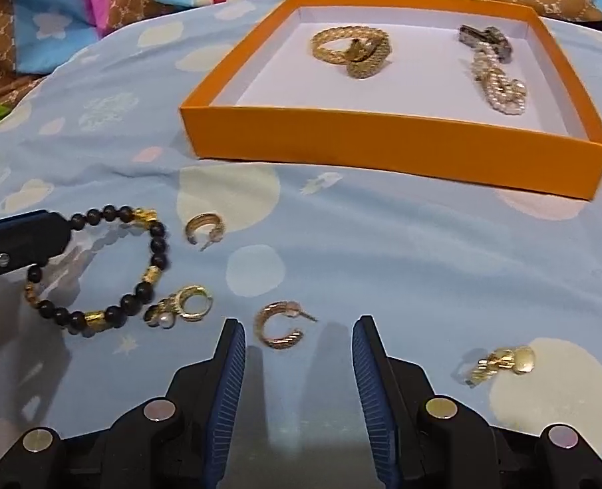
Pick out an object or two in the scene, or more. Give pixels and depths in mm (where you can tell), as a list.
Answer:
- gold hoop earring (277,326)
- gold clip (502,362): 120 mm
- bracelet (153,263)

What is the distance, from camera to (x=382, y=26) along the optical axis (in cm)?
30.5

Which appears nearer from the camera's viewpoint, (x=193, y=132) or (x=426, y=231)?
(x=426, y=231)

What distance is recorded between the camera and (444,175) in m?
0.176

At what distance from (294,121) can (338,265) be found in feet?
0.224

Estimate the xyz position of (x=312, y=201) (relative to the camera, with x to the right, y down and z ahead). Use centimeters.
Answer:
(0.5, -1.9, 18.1)

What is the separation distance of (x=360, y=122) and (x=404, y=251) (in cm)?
5.8

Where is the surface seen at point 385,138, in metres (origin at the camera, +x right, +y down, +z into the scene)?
(0.036, -0.045, 0.171)

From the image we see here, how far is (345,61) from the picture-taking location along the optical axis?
262 millimetres

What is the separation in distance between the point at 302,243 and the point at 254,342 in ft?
0.151

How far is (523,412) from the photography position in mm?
109

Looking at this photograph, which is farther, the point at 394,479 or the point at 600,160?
the point at 600,160

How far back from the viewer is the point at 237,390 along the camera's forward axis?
0.102 metres

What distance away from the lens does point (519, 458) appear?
6.7cm

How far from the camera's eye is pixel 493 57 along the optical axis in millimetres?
229

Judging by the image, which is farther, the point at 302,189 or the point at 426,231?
the point at 302,189

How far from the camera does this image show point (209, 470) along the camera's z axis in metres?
0.068

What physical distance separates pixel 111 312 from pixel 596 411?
18.4cm
